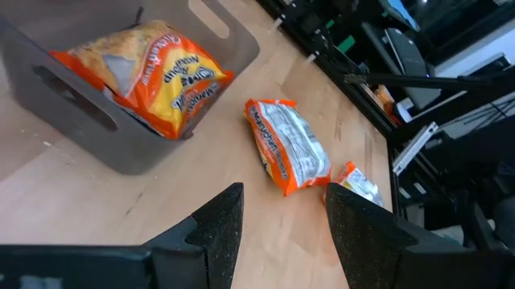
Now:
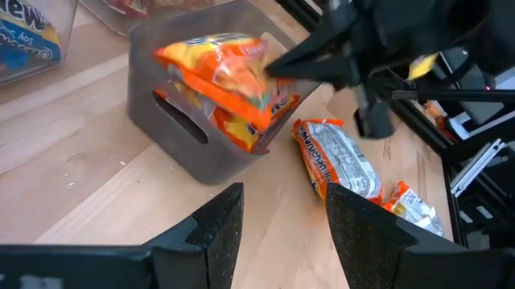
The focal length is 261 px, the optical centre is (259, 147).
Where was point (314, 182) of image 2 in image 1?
[265, 163]
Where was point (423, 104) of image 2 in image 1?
[374, 90]
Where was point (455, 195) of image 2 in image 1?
[397, 173]
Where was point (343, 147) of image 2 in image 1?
[294, 128]
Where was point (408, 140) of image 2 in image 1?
[357, 122]
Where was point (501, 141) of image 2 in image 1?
[435, 124]
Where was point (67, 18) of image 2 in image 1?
out of view
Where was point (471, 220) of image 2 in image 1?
[409, 195]
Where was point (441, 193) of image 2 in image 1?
[384, 172]
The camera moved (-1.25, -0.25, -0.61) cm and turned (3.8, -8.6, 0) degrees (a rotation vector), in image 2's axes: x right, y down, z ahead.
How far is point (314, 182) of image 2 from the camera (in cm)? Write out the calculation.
Same point in image 1: (265, 163)
Lens distortion: small
Corrected for the turn = (265, 163) rotated by (-3.8, 8.6, 0) degrees = (305, 181)
Disparity in x = 305 - 314 = -9 px, too small to triangulate
Depth by eye ~ 32.8 cm
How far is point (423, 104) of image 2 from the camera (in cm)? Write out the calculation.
Same point in image 1: (374, 90)
Lens distortion: small
Corrected for the turn = (374, 90) rotated by (-3.8, 8.6, 0) degrees = (423, 104)
Disparity in x = 423 - 423 = 0 px, too small to triangulate
Depth by eye ~ 74.2 cm
